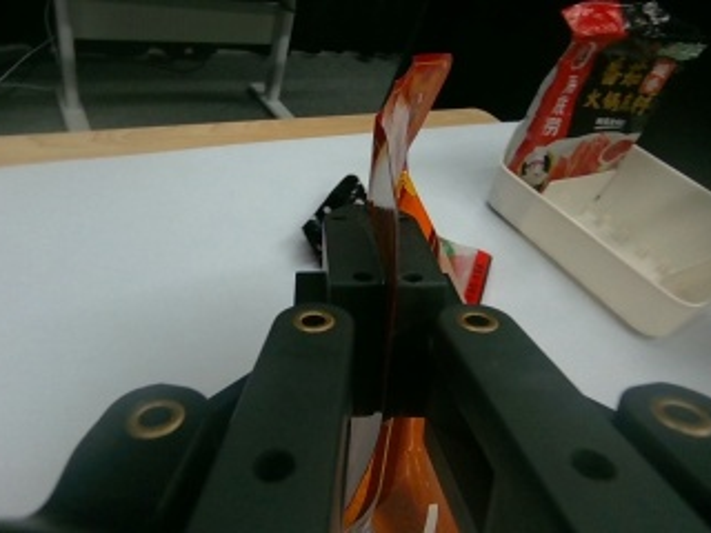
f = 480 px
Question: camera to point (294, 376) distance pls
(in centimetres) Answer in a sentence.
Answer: From the viewpoint of this photo, point (294, 376) is 6.4 centimetres away.

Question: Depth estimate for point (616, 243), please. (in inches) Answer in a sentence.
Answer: Measured from the camera, point (616, 243) is 21.2 inches away.

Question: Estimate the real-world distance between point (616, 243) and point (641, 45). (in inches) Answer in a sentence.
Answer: Going straight from point (616, 243) to point (641, 45) covers 8.0 inches.

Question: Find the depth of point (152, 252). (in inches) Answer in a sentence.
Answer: In this image, the depth of point (152, 252) is roughly 13.4 inches.

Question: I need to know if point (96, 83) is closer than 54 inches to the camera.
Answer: Nope

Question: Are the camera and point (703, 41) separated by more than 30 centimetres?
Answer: Yep

